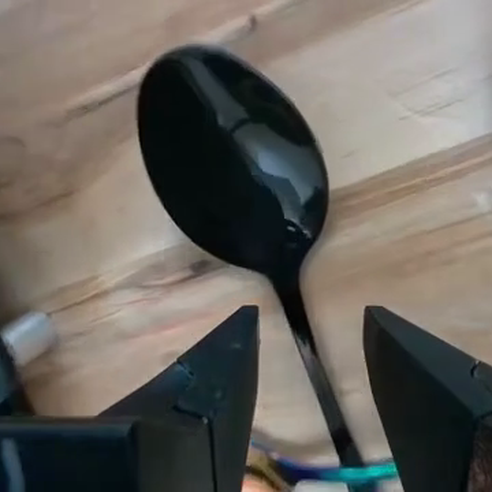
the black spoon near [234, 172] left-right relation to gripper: left
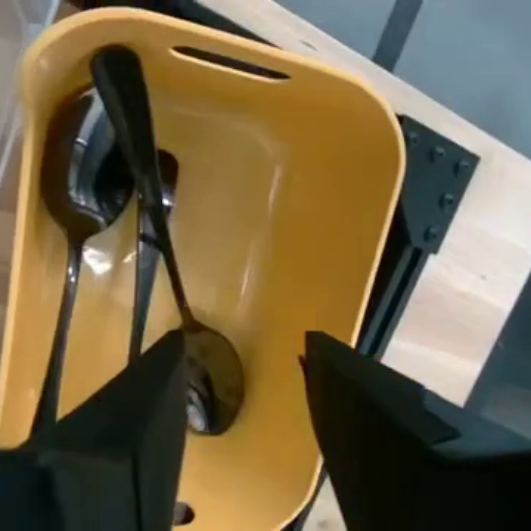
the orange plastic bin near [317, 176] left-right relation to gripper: right
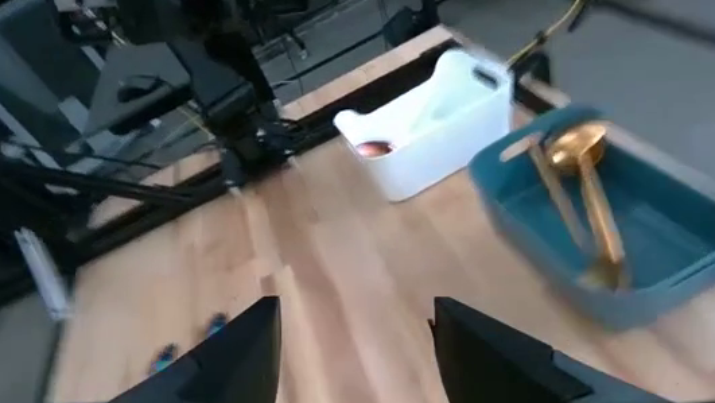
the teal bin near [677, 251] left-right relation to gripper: right
